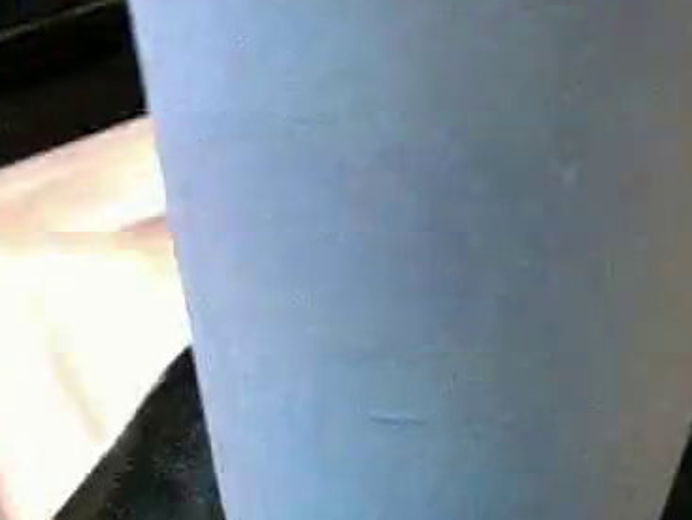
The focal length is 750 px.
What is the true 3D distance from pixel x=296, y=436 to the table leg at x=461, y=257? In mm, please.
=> 21 mm.
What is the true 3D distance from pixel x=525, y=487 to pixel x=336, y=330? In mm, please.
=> 21 mm.
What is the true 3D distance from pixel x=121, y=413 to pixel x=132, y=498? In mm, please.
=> 273 mm.
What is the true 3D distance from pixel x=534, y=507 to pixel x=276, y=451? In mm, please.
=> 22 mm.
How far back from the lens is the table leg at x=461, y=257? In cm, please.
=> 5.1 cm.
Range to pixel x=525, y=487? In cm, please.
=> 6.0 cm.
